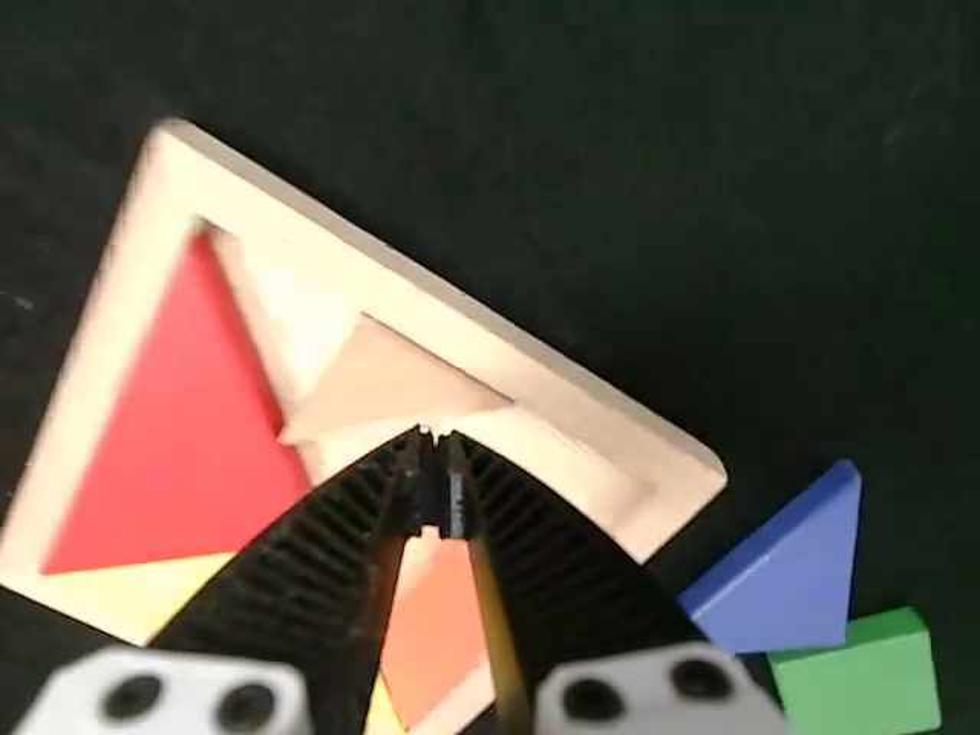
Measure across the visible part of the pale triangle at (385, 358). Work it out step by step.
True span ≈ 2.0 cm
Opposite edges: (380, 323), (395, 419)
Span in the image = √((395 − 380)² + (419 − 323)²) = 97 px
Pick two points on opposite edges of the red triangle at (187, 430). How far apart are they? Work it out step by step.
True span ≈ 4.1 cm
Opposite edges: (117, 400), (305, 481)
Span in the image = √((305 − 117)² + (481 − 400)²) = 205 px
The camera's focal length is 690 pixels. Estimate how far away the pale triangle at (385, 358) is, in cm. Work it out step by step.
Distance from the camera = focal length × true span ÷ span in the image = 690 × 2.0 ÷ 97 = 14.2 cm
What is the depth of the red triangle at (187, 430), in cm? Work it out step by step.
Distance from the camera = focal length × true span ÷ span in the image = 690 × 4.1 ÷ 205 = 13.8 cm
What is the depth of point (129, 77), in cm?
11.6
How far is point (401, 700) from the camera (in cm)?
17.6
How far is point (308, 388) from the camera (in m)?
0.14
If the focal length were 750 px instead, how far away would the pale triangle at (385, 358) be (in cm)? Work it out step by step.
Distance from the camera = focal length × true span ÷ span in the image = 750 × 2.0 ÷ 97 = 15.5 cm
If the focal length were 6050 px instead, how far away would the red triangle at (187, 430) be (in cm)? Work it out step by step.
Distance from the camera = focal length × true span ÷ span in the image = 6050 × 4.1 ÷ 205 = 121.0 cm
